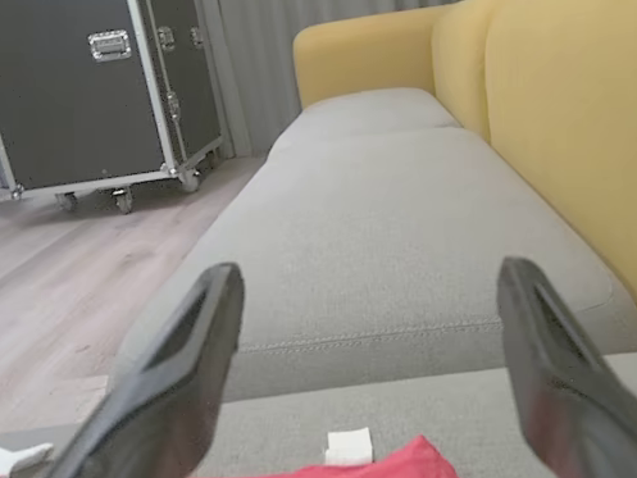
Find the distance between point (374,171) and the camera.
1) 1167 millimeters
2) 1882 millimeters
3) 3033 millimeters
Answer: 1
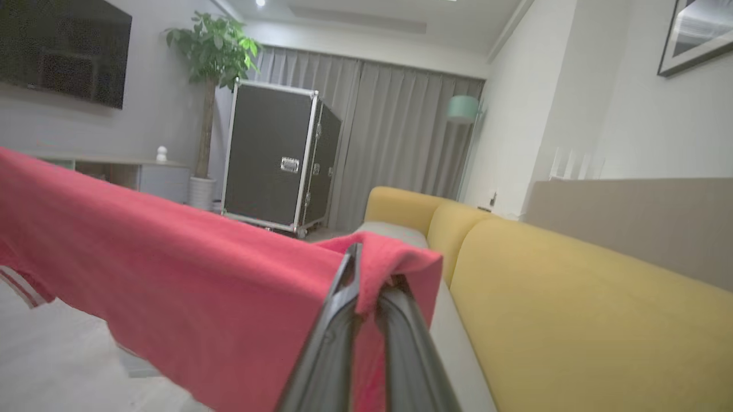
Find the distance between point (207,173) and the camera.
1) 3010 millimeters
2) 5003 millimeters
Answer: 1
